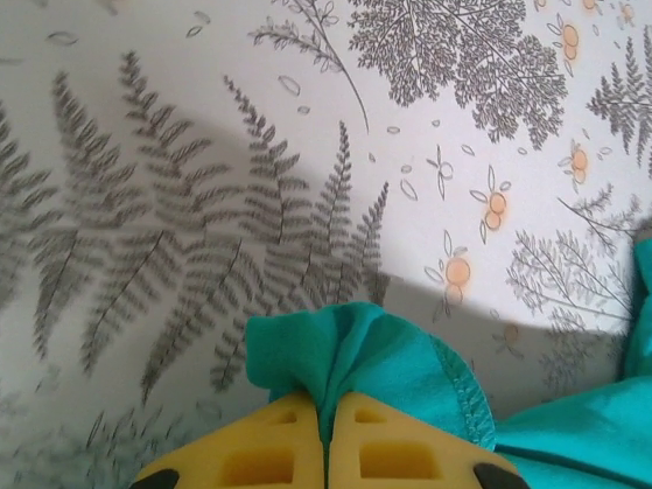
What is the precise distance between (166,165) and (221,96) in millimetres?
28

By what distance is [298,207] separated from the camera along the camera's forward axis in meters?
0.156

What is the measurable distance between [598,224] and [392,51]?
0.143 m

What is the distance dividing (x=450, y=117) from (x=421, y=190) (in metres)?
0.034

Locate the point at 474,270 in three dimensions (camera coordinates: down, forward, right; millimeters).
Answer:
(11, 193, 63)

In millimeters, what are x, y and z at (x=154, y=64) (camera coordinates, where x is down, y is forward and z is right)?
(-53, 134, -51)

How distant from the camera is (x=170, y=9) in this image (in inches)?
5.35

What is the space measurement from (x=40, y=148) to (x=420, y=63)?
136 mm

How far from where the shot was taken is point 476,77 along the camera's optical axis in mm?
193

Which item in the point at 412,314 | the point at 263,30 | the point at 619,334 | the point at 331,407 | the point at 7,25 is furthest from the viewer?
the point at 619,334

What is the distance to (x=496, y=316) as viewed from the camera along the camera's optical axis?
199 millimetres

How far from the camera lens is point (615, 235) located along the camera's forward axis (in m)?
0.239

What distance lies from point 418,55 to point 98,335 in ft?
0.497

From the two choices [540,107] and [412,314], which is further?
[540,107]

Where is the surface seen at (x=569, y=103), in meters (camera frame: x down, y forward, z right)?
(-0.068, 0.221, 0.118)

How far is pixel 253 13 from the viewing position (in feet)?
0.486

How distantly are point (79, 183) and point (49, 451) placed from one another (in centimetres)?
7.4

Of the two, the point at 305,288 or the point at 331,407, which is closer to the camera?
the point at 331,407

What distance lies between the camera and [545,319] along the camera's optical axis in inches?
8.44

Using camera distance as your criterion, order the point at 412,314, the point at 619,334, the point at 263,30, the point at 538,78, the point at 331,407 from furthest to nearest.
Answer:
the point at 619,334, the point at 538,78, the point at 412,314, the point at 263,30, the point at 331,407

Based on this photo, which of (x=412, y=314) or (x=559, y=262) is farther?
(x=559, y=262)

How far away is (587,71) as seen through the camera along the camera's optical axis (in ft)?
0.747

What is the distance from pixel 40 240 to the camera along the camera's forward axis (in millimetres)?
121
